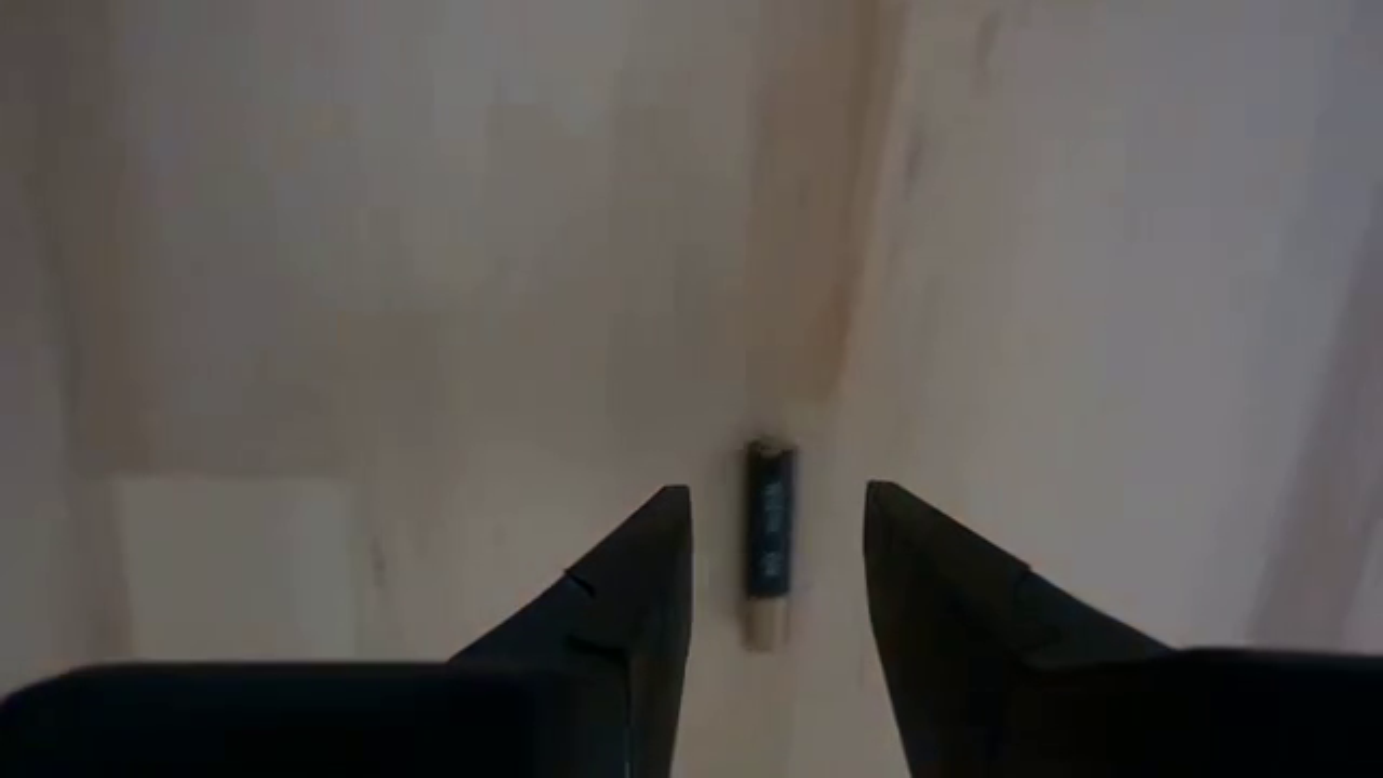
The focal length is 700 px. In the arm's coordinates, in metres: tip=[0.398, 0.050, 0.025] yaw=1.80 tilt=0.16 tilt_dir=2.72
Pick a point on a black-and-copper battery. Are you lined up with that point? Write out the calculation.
Black-and-copper battery: at (770, 457)
Going straight down, the gripper lands at: (734, 449)
Error right in the picture ≈ 0.007 m
Error up in the picture ≈ -0.002 m
Picture right, in the arm's axes = (cos(yaw), sin(yaw)) = (cos(1.80), sin(1.80)) = (-0.227, 0.974)
Picture up, in the arm's axes = (-sin(yaw), cos(yaw)) = (-0.974, -0.227)
Move = error right × picture right + error up × picture up = 0.007 × (-0.227, 0.974) + (-0.002) × (-0.974, -0.227) = (0.000, 0.007) m
New position = tip + move = (0.398, 0.050) + (0.000, 0.007) = (0.398, 0.057) m
Distance to move = √(0.000² + 0.007²) = 0.007 m
Lined up (within 0.02 m)? 0.007 < 0.02, so yes
